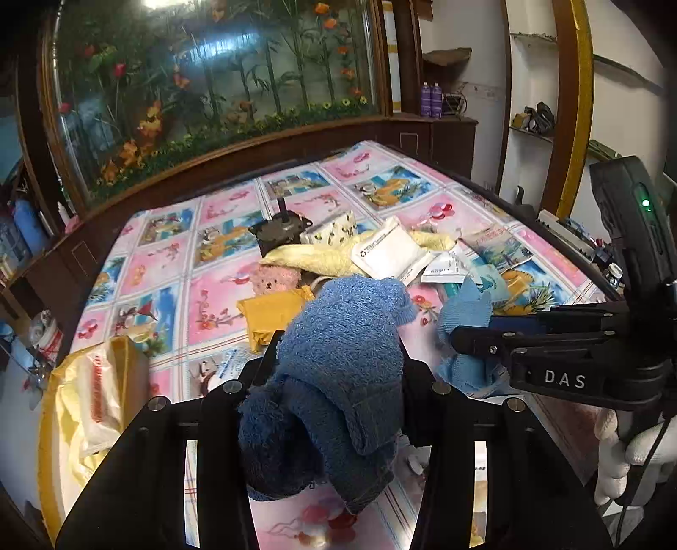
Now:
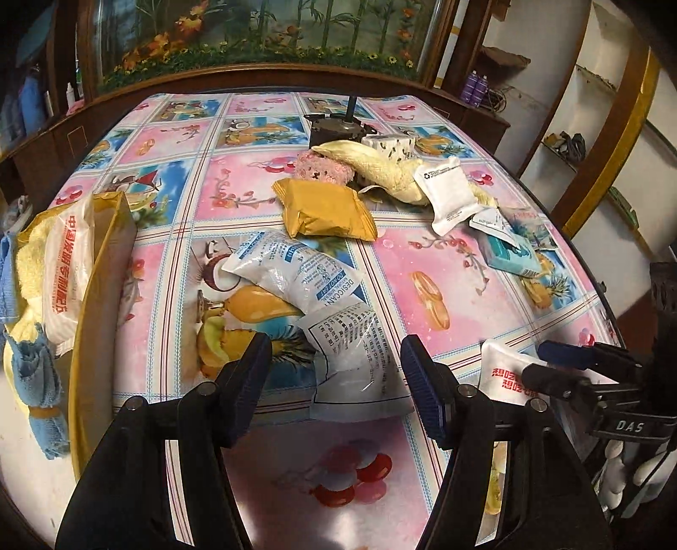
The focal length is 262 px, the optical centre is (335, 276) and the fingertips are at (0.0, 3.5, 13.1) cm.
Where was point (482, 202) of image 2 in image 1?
[434, 248]
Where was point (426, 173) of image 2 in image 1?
[362, 251]
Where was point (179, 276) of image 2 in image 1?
[184, 396]
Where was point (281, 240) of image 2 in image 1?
[247, 356]
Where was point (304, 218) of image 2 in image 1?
[259, 336]
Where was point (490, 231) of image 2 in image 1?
[444, 278]
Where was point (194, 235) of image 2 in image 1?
[189, 359]
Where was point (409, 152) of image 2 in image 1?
[350, 228]
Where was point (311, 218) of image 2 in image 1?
[265, 334]
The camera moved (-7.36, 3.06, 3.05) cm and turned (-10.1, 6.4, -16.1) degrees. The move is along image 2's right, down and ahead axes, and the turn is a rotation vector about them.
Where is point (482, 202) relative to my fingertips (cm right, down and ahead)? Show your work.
Match in image 1: (434, 248)
Lens distortion: too large to triangulate
Estimated depth ≈ 26.2 cm
Right of the camera ≈ 17.1 cm
Down from the camera ≈ -8.6 cm
From the fingertips = (right, down, depth) - fingertips = (17.1, -8.6, 26.2) - (0.0, 3.5, 13.1) = (17.1, -12.1, 13.1) cm
Between the fingers? no
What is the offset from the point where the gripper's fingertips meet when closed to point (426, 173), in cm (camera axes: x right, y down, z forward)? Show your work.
Match in image 1: (362, 251)
Lens distortion: too large to triangulate
Estimated depth ≈ 21.8 cm
Right of the camera ≈ 8.4 cm
Down from the camera ≈ -9.5 cm
From the fingertips = (right, down, depth) - fingertips = (8.4, -9.5, 21.8) - (0.0, 3.5, 13.1) = (8.4, -13.0, 8.7) cm
Between the fingers? no
